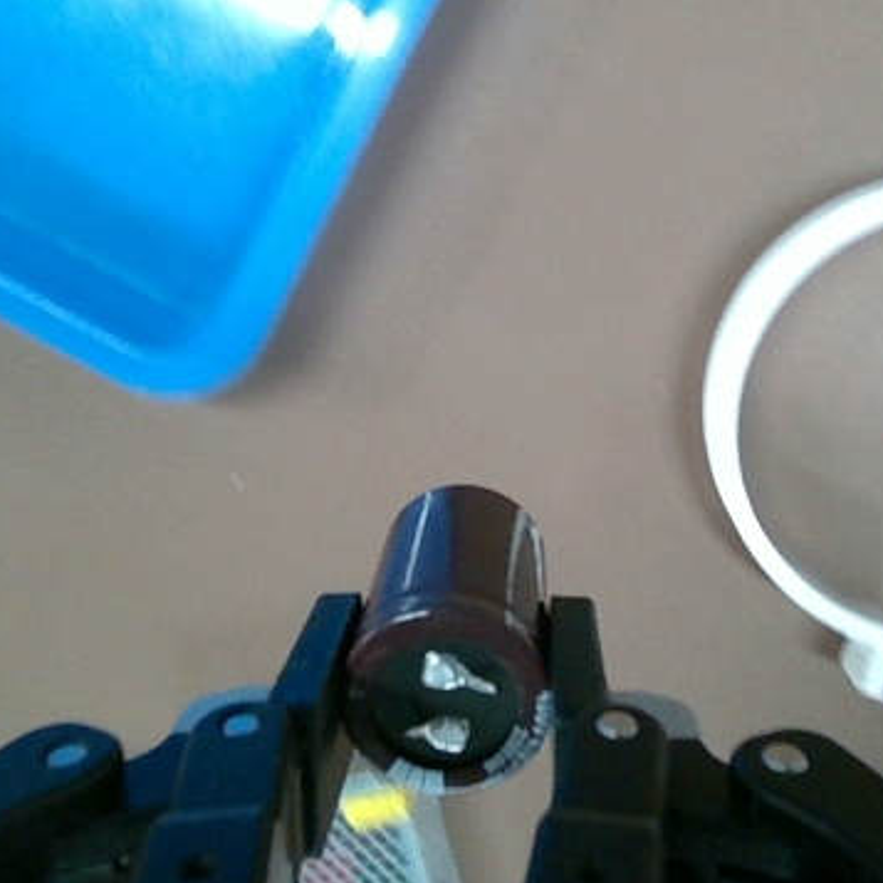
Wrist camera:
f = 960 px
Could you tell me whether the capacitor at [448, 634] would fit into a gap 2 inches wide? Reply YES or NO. YES.
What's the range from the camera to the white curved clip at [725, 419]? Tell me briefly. 12.7 inches, roughly.
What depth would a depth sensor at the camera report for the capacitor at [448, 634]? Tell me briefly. Approximately 5.3 inches.
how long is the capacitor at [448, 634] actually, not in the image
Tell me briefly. About 1.9 inches, I think.
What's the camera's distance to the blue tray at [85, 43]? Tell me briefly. Looks like 13.2 inches.
